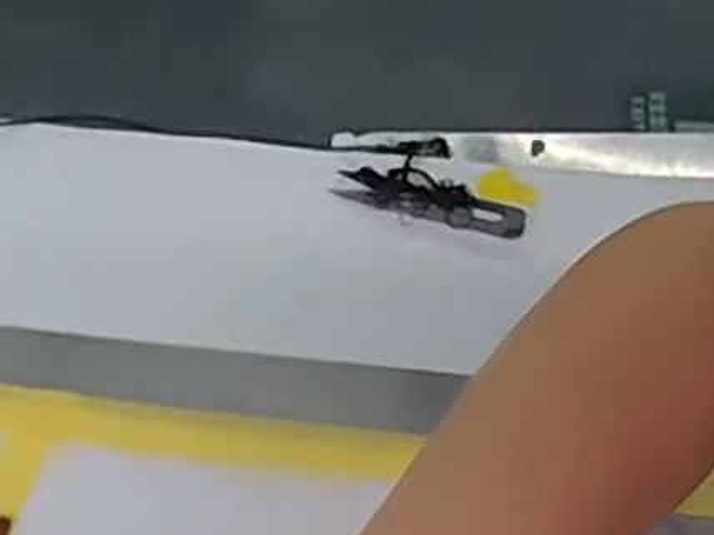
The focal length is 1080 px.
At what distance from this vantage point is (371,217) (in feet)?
1.835

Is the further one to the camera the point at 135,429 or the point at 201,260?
the point at 201,260

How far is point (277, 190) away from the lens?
1.863 feet

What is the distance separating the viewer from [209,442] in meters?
0.461

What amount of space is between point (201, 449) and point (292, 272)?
129mm

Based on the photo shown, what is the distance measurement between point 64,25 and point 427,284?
1.950 m

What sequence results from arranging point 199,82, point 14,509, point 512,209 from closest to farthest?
point 14,509 → point 512,209 → point 199,82

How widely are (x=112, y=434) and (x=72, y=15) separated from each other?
1.980 meters

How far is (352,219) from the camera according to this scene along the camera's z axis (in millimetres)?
562

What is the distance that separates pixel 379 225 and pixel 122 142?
0.478 ft

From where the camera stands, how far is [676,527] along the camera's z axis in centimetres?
43.1

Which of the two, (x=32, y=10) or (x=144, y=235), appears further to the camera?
(x=32, y=10)

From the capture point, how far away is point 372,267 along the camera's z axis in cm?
55.3

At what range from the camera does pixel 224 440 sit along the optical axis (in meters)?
0.463

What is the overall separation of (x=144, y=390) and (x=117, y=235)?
0.106 metres

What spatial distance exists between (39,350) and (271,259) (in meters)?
0.127

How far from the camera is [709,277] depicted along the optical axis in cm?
32.6

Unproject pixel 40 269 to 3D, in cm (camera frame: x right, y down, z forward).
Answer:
(-16.0, 0.1, 54.6)

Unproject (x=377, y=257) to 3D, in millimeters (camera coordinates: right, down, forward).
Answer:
(11, -5, 554)

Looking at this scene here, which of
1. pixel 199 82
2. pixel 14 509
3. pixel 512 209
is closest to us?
pixel 14 509

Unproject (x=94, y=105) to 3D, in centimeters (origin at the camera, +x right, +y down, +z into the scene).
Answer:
(-57.7, -35.4, 238.9)

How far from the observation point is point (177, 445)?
46.0 centimetres

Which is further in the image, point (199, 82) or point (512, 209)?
point (199, 82)
